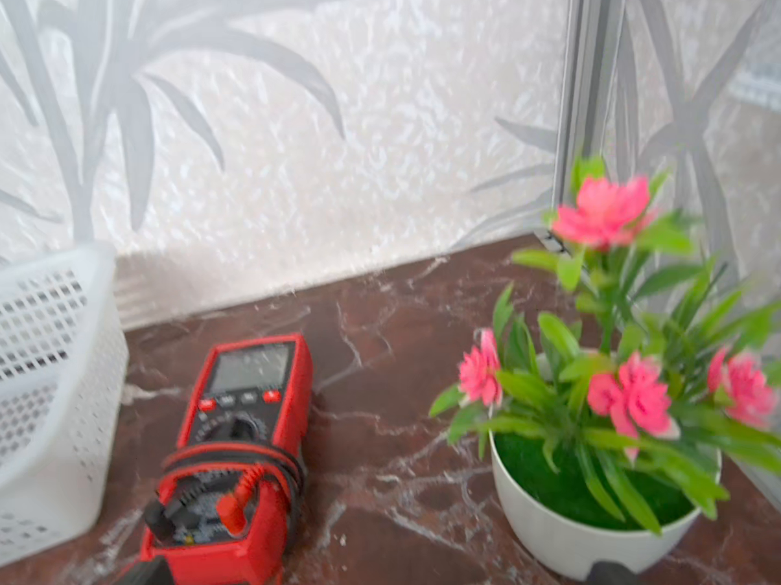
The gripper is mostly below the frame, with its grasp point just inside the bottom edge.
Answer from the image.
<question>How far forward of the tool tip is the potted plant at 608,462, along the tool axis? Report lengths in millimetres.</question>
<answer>66</answer>
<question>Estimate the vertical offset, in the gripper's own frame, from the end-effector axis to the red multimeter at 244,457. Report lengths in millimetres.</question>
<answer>down: 91</answer>
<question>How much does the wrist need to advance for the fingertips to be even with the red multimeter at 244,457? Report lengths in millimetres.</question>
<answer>137</answer>
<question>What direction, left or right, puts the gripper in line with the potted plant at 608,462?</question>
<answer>right</answer>
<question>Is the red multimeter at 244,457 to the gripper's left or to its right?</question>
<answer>left</answer>
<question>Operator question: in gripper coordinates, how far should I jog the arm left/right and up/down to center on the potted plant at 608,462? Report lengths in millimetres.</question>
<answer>right: 89, then down: 29</answer>
